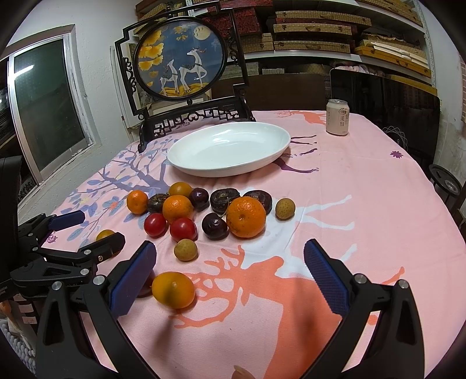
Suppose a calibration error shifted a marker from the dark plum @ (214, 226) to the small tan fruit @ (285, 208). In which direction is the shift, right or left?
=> right
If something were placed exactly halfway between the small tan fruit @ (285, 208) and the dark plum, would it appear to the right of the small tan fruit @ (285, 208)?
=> no
